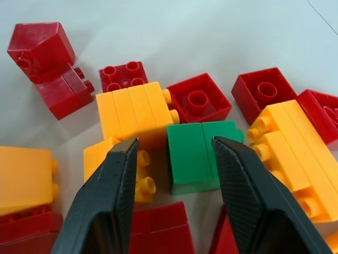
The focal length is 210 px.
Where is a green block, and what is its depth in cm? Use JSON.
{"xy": [201, 156], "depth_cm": 10.2}
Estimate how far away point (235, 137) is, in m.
0.11
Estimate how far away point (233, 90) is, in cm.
14.6
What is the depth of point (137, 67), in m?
0.14
